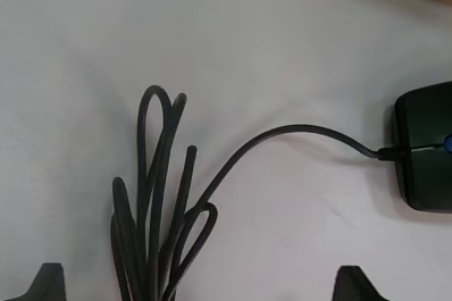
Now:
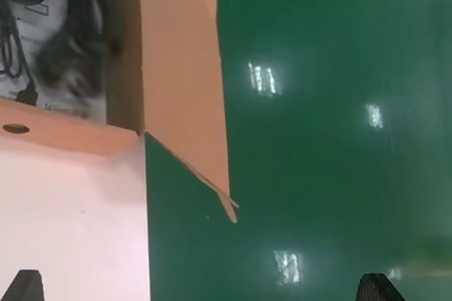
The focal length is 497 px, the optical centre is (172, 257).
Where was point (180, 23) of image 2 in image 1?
out of view
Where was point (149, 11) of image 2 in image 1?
out of view
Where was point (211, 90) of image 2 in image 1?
out of view
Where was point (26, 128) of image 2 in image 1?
out of view
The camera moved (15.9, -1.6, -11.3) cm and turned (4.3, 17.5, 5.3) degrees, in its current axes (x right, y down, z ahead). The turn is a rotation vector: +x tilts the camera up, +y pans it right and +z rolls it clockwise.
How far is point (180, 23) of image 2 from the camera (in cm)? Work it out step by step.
Same point in image 1: out of view, so can't triangulate
Depth by eye ≈ 47.7 cm
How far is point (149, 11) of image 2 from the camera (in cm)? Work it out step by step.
Same point in image 1: out of view, so can't triangulate
Depth by eye ≈ 42.8 cm
